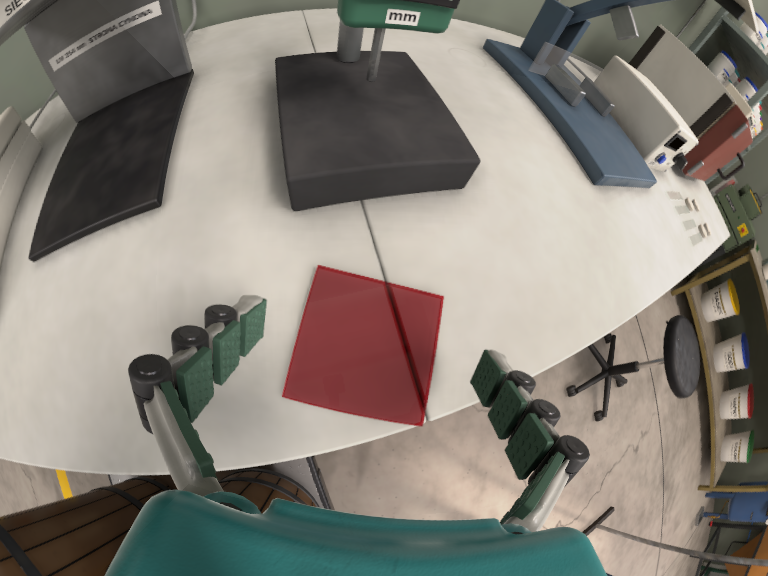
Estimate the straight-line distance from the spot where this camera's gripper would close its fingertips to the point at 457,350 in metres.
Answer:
0.075

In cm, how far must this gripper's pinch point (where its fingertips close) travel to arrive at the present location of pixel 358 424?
6.1

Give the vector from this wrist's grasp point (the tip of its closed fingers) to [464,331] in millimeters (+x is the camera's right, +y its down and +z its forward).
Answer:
(63, 2, 53)

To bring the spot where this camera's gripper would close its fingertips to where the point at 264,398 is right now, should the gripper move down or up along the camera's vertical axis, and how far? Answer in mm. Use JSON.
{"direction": "down", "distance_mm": 40}

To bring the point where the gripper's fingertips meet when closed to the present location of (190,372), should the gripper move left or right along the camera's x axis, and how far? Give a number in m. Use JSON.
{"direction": "left", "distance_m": 0.055}

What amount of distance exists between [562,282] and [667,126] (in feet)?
1.413

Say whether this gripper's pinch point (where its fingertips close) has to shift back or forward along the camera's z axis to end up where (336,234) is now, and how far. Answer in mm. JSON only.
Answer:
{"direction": "forward", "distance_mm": 61}

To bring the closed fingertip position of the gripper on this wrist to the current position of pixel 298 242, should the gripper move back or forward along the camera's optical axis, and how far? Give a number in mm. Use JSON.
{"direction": "forward", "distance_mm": 55}

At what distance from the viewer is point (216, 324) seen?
0.336 ft

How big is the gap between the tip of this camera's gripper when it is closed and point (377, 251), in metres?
0.085

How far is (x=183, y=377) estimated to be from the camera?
70 mm

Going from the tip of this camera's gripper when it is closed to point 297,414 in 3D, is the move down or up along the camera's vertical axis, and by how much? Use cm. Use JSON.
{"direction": "down", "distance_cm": 5.0}

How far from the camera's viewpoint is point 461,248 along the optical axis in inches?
8.76

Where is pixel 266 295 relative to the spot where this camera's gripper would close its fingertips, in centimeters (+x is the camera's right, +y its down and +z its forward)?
(-7.4, -2.4, 3.8)

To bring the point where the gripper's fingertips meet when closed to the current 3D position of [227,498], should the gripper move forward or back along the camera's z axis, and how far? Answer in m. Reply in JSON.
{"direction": "back", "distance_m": 0.106}

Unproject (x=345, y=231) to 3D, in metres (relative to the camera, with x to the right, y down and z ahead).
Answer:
(-0.028, -0.042, 0.210)

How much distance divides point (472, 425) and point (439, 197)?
3.346 feet

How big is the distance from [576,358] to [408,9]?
149.4cm

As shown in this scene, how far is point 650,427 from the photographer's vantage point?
1.115 m

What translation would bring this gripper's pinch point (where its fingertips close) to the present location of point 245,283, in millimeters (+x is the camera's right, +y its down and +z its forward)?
(-91, -32, 38)
